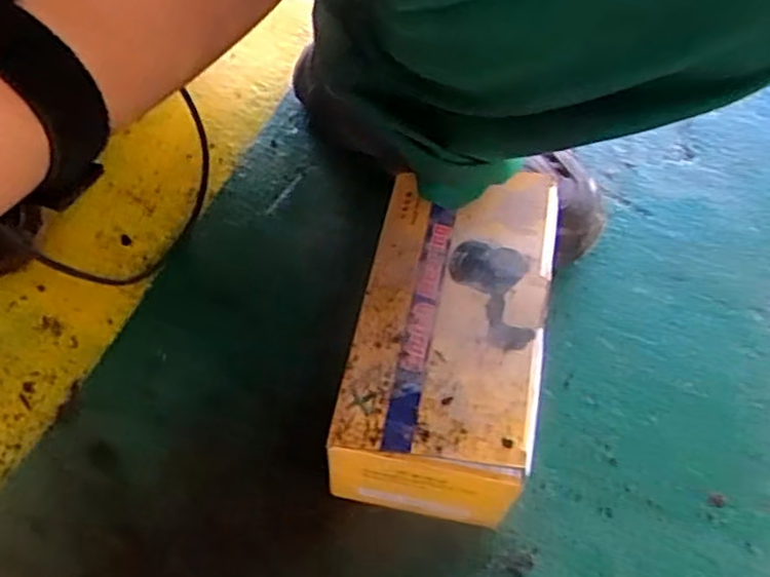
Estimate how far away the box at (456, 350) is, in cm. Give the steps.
Edges: (525, 171), (455, 521)
Physical size: about 20.7 cm
Apparent size = sqrt((525 - 455)^2 + (521 - 171)^2) = 357 px
Focal length: about 720 px
Distance = focal length * physical size / apparent size = 720 * 20.7 / 357 = 41.7 cm
